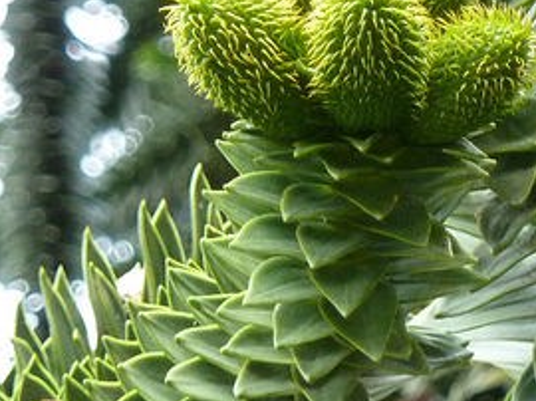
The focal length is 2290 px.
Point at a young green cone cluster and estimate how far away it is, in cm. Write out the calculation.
Location: (358, 26)
Edges: (167, 22), (533, 30)
Apparent size = sqrt((533 - 167)^2 + (30 - 22)^2) = 366 px
Actual size ≈ 13.7 cm
Distance from the camera = focal length * actual size / apparent size = 2290 * 13.7 / 366 = 85.7 cm
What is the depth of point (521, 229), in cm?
91.5
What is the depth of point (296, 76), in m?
0.859
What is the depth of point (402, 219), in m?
0.865
